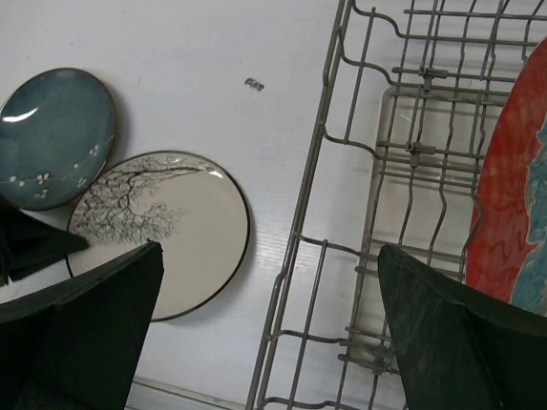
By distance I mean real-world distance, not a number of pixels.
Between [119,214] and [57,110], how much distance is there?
0.201 meters

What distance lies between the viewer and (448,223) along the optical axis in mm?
362

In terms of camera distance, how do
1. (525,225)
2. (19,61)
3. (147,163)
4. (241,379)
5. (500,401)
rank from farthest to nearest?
(19,61)
(147,163)
(241,379)
(525,225)
(500,401)

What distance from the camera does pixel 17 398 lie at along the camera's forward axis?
0.072 meters

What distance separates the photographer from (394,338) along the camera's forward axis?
0.413 feet

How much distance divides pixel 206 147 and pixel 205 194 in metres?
0.065

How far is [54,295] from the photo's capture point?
0.304 ft

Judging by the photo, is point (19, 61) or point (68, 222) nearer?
point (68, 222)

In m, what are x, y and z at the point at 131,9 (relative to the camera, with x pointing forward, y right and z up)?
(0.575, -0.218, 0.301)

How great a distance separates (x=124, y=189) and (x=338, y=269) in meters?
0.292

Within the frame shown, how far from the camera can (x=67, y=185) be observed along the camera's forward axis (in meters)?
0.516

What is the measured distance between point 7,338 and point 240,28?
20.70 inches

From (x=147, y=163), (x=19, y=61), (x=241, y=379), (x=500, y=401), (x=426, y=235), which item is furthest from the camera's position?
(x=19, y=61)

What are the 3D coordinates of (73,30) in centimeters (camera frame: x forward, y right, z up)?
(59.5, -31.7, 27.5)

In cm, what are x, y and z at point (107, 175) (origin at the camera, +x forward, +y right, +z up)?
(50.0, -22.0, 3.8)

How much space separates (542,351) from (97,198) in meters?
0.518

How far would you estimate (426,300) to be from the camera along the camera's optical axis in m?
0.097

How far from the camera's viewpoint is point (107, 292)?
10.5 centimetres

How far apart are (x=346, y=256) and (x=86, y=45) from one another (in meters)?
0.506

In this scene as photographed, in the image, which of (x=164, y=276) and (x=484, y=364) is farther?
(x=164, y=276)

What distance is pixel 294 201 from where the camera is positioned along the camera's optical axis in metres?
0.447

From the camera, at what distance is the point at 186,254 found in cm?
46.5

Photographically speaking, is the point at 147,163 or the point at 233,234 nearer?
the point at 233,234
